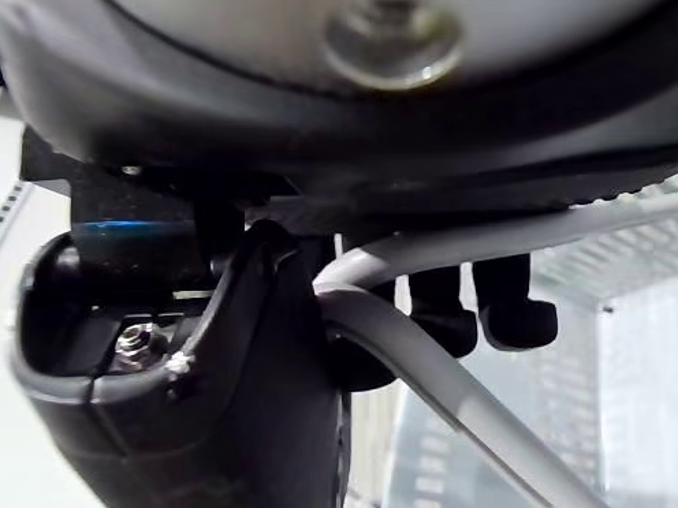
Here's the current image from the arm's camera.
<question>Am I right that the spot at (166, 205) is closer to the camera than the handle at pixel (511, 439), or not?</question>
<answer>yep</answer>
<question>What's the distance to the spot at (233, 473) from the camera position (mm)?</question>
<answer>Looks like 55 mm.</answer>
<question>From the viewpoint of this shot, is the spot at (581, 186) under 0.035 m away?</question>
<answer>nope</answer>
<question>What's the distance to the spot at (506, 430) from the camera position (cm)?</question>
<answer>The depth is 9 cm.</answer>
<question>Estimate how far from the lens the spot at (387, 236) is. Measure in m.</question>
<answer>Estimated at 0.09 m.</answer>
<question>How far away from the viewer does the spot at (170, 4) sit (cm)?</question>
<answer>Looks like 4 cm.</answer>
